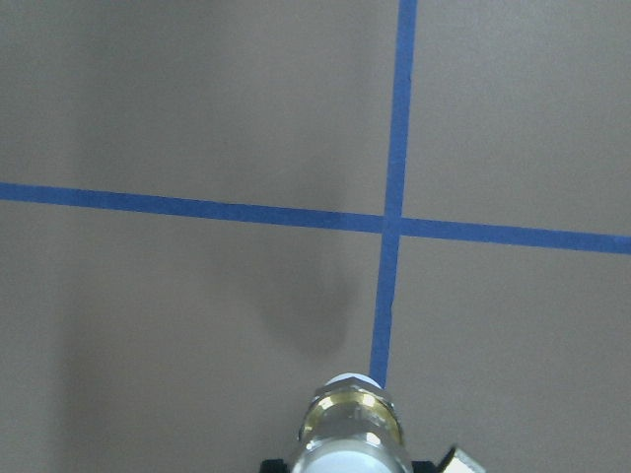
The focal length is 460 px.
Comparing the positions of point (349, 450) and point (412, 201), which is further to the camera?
point (412, 201)

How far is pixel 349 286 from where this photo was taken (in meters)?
0.260

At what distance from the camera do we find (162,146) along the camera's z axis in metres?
0.265

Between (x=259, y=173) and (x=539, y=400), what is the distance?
0.202 m

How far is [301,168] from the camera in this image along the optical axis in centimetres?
26.0

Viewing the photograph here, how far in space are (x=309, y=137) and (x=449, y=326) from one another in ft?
0.436

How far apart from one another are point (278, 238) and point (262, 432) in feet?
0.366

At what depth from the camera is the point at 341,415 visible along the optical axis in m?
0.171

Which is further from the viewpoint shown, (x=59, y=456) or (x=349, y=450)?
(x=59, y=456)

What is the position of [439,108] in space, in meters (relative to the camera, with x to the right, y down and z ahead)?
(0.069, -0.073, 0.256)

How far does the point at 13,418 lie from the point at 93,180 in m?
0.150

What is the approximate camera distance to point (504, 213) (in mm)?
254

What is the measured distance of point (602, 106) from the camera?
0.251m

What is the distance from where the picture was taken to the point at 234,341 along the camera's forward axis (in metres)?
0.263

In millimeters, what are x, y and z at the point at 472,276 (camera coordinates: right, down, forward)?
(88, 21, 256)

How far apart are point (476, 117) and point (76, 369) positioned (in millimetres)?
272

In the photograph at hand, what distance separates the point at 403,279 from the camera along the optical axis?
0.258 meters

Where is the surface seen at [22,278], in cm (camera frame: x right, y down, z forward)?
(-17.4, 2.4, 27.0)

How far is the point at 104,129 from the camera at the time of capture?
267 mm

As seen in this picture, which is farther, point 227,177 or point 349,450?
point 227,177

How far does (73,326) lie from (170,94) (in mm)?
147
